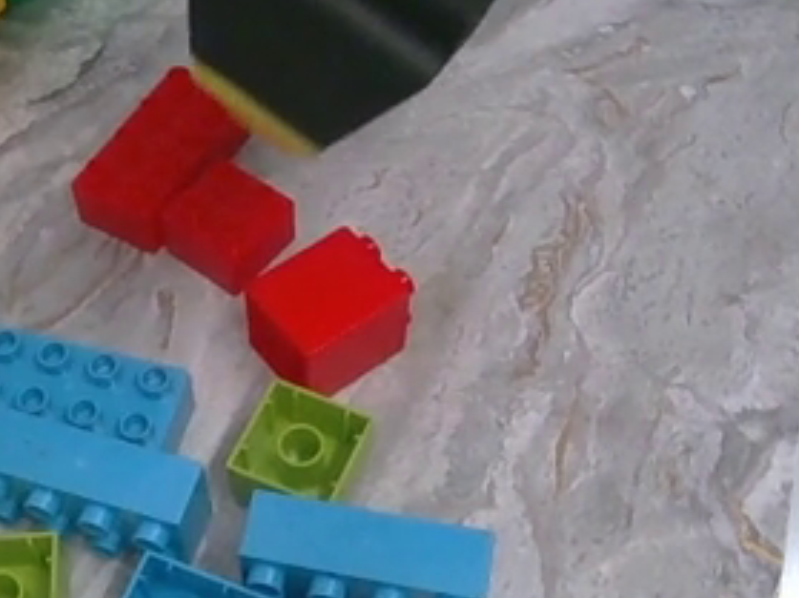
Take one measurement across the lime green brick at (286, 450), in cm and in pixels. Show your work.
Real size ≈ 3.4 cm
Endpoints: (244, 433), (352, 478)
Size in the image = √((352 − 244)² + (478 − 433)²) = 117 px
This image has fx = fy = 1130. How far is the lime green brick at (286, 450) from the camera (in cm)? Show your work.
Distance = focal length × real size ÷ size in the image = 1130 × 3.4 ÷ 117 = 32.8 cm
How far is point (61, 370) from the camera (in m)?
0.33
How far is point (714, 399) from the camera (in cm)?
33.8
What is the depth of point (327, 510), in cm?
29.2
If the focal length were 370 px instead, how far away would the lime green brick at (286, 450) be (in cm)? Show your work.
Distance = focal length × real size ÷ size in the image = 370 × 3.4 ÷ 117 = 10.8 cm
